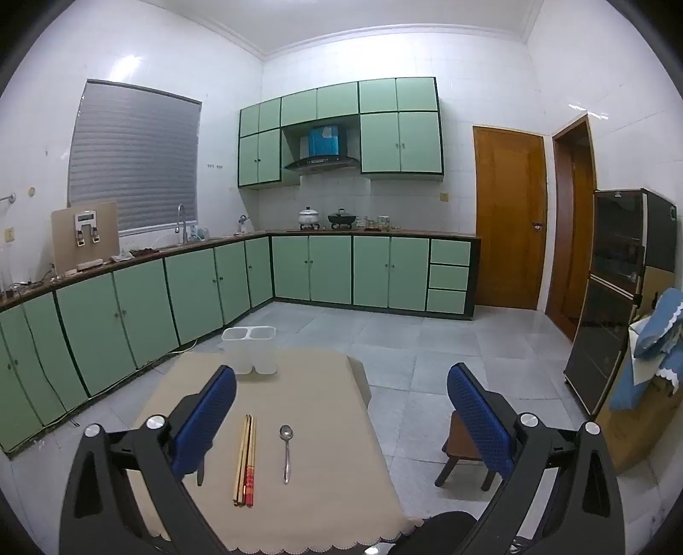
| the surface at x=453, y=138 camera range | 2.33 m |
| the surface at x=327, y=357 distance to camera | 0.81 m |
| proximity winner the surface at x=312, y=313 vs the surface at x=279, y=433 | the surface at x=279, y=433 |
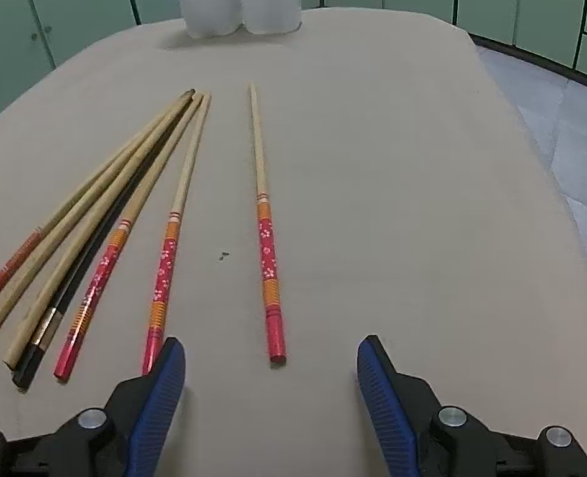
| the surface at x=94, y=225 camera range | 0.19 m |
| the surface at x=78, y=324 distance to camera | 0.15 m |
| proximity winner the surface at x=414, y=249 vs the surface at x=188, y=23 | the surface at x=414, y=249 |
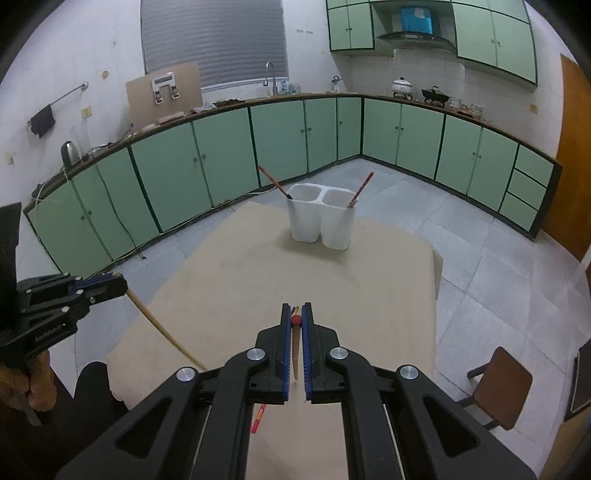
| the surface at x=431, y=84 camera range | 1.65 m |
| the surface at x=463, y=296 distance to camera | 0.95 m |
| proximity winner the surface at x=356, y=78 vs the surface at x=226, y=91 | the surface at x=226, y=91 |
